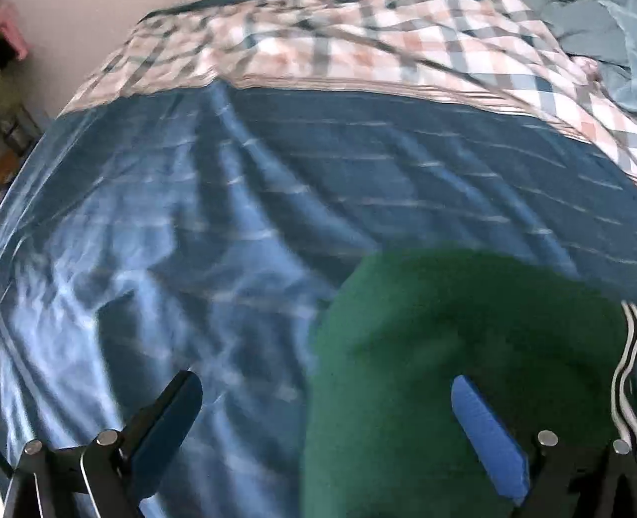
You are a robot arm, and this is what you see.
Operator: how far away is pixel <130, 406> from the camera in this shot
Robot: About 20.2 centimetres from the camera.
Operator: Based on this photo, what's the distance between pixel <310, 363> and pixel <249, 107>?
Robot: Approximately 33.6 centimetres.
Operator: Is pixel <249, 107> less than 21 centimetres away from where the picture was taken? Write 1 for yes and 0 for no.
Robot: 0
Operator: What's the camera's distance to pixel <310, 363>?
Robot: Depth: 21.8 centimetres.
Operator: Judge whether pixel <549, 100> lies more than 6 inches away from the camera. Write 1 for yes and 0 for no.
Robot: 1
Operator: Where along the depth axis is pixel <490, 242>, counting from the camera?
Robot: I'd estimate 24.8 centimetres.
